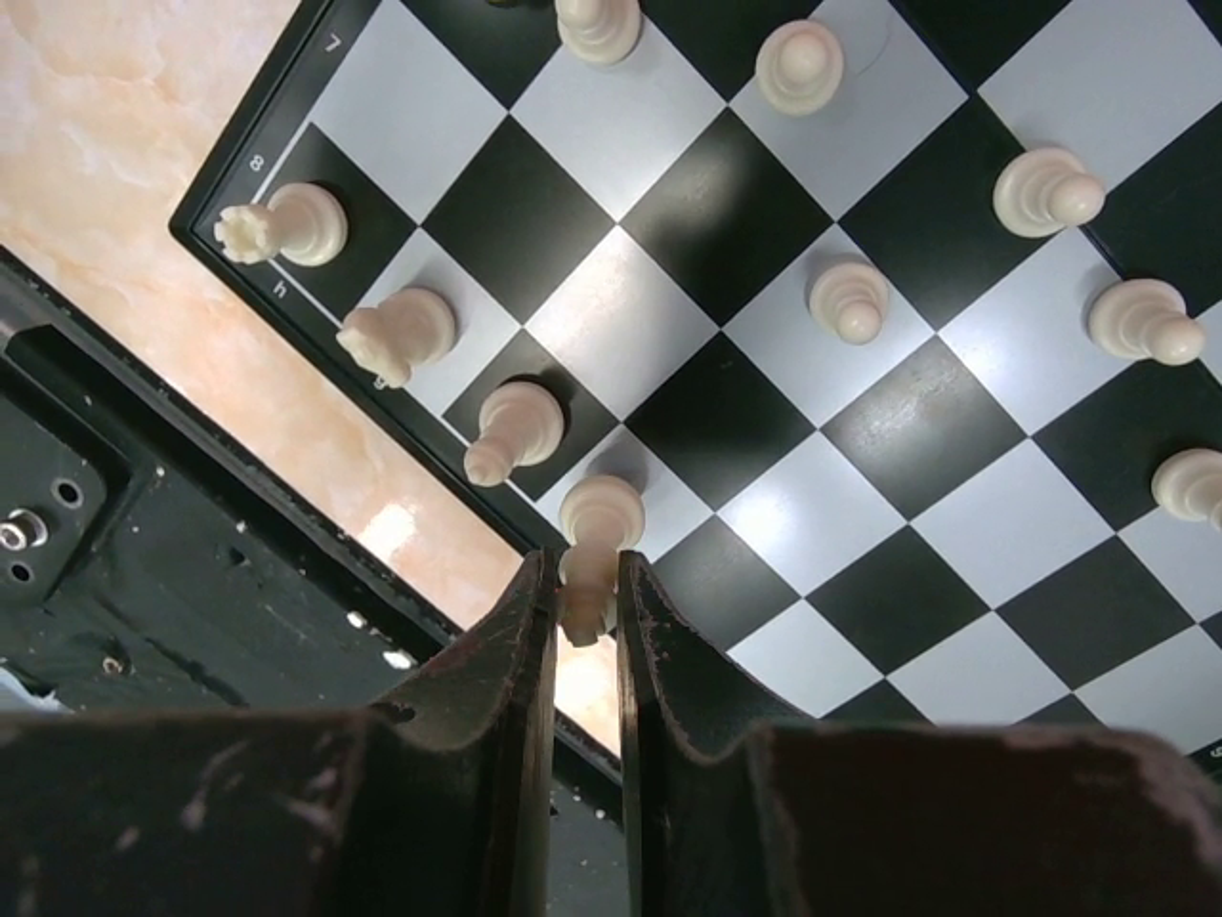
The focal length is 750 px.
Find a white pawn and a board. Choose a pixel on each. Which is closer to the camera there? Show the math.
White pawn: at (1138, 319), depth ~ 13.8 cm
Board: at (909, 524), depth ~ 17.4 cm
Compare the depths: 13.8 < 17.4
Closer: white pawn
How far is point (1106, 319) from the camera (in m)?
0.144
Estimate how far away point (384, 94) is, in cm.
15.6
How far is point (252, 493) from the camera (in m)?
0.227
